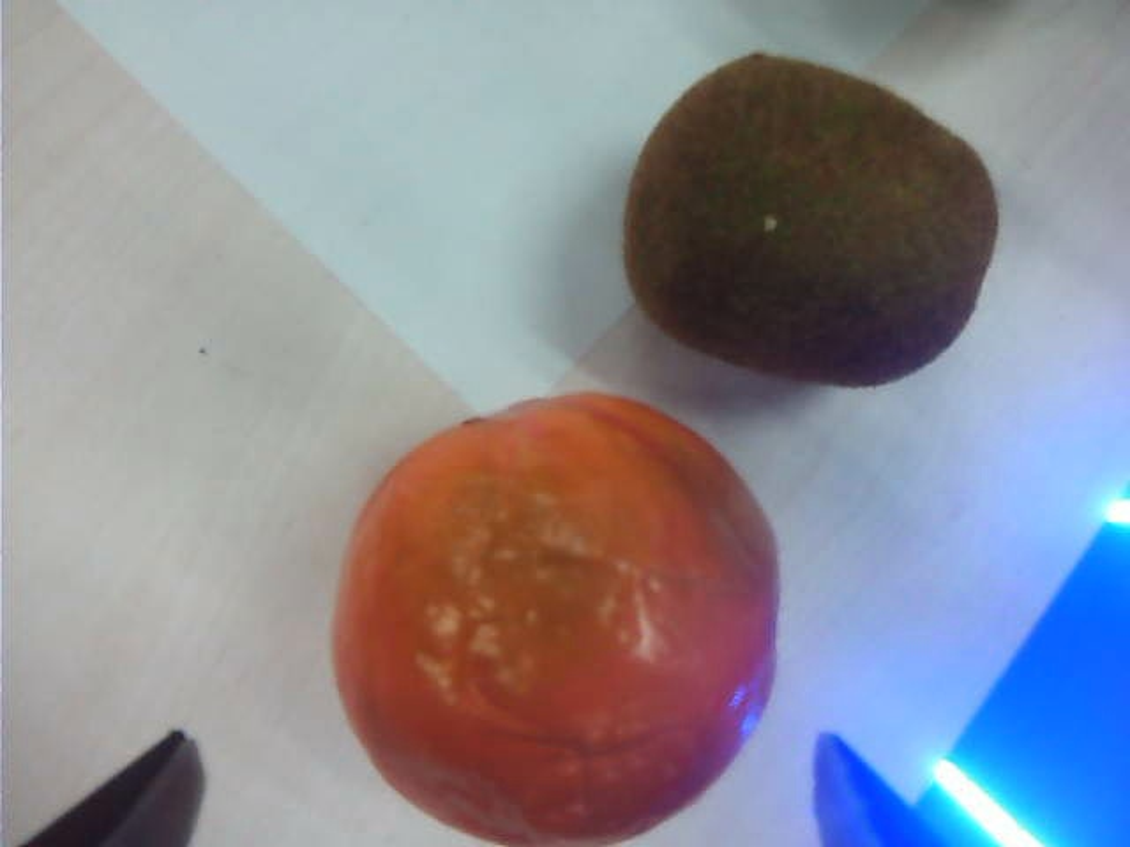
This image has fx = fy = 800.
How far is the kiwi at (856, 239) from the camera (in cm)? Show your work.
Actual size: about 6.7 cm
Endpoints: (637, 169), (980, 279)
Apparent size = sqrt((980 - 637)^2 + (279 - 169)^2) = 360 px
Distance from the camera = focal length * actual size / apparent size = 800 * 6.7 / 360 = 14.9 cm
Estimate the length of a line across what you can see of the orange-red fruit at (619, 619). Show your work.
Actual size: about 7.2 cm
Endpoints: (336, 619), (774, 619)
Apparent size = 774 - 336 = 438 px
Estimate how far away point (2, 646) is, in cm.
17.4
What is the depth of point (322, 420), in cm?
18.1
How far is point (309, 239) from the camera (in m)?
0.180
